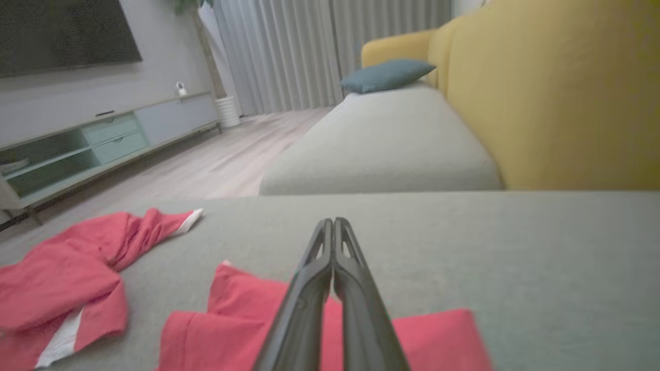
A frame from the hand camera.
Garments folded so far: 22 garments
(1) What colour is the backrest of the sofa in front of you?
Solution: The sofa's backrest is yellow.
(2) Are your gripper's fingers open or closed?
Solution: My gripper's fingers are closed, with their tips together.
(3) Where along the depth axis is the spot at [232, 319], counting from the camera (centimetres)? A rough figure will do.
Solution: approx. 17 centimetres
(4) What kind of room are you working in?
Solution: A living room.
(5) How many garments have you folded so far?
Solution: 22 garments.
